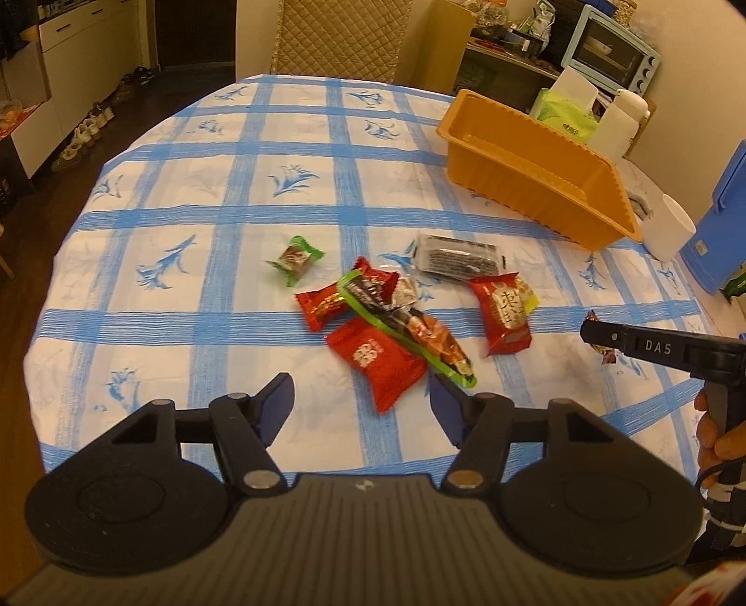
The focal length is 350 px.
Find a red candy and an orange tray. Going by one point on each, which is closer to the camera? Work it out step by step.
Red candy: pixel (392, 369), depth ≈ 22.0 cm
Orange tray: pixel (553, 171), depth ≈ 46.7 cm
Comparison: 22.0 < 46.7
Closer: red candy
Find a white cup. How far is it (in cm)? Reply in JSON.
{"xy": [659, 234], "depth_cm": 38.5}
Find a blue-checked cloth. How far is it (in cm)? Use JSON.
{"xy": [167, 301], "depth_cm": 24.2}
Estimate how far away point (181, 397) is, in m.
0.204
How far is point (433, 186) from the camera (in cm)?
37.9
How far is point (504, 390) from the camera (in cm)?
24.7
